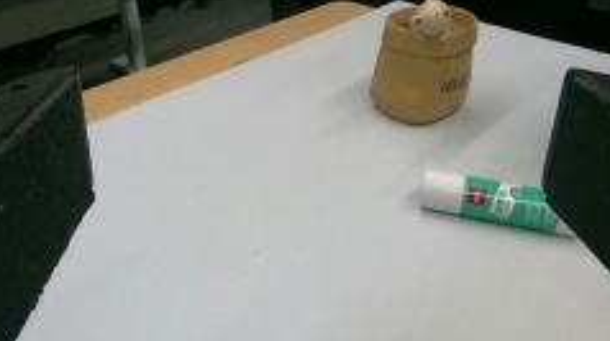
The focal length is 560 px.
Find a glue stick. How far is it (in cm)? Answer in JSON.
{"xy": [485, 198], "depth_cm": 34.5}
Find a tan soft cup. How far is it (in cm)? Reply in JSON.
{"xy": [421, 80], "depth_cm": 44.1}
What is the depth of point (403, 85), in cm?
44.7
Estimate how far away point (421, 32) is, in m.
0.420
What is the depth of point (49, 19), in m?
1.765
